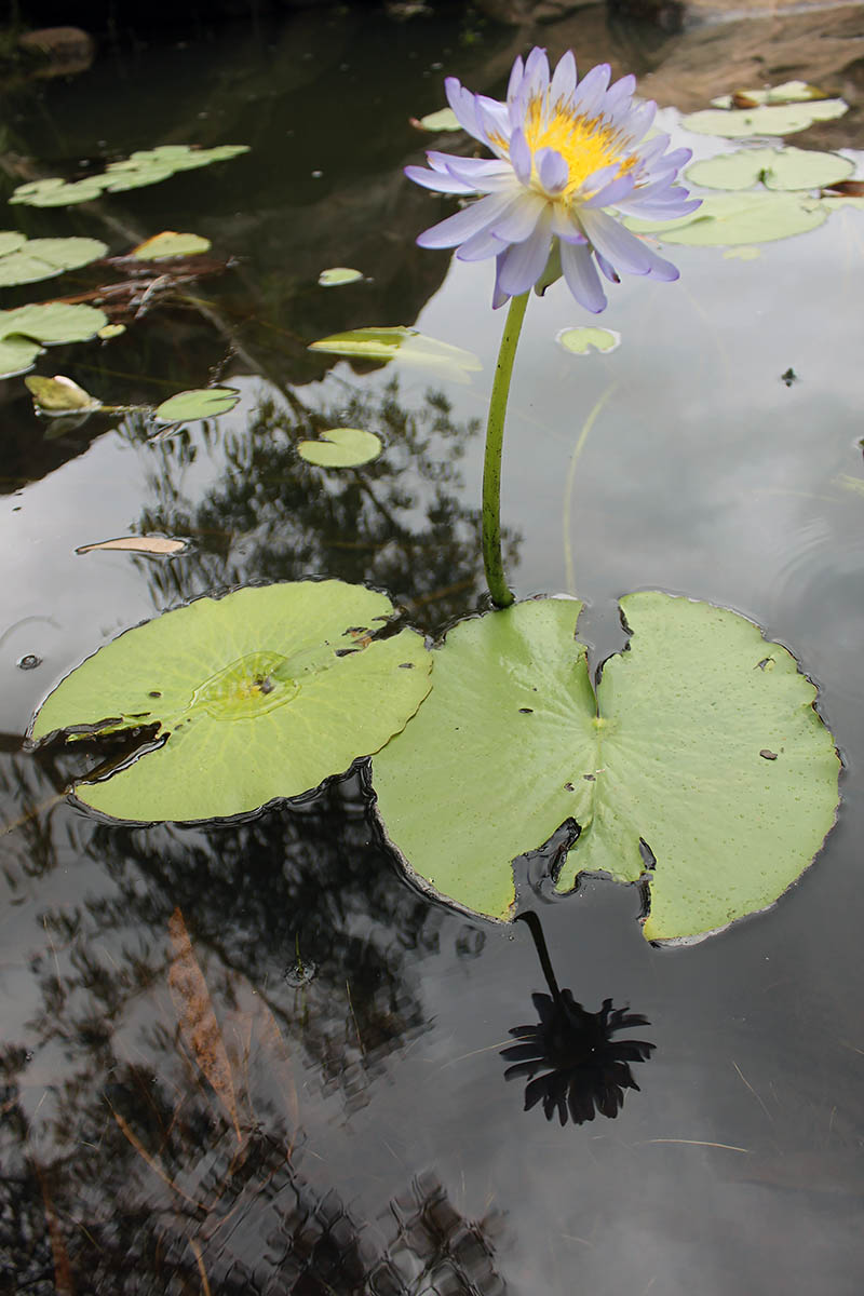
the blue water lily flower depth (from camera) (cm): 43.0
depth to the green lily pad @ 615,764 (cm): 49.1
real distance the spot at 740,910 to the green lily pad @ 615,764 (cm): 9.1
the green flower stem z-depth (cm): 54.2
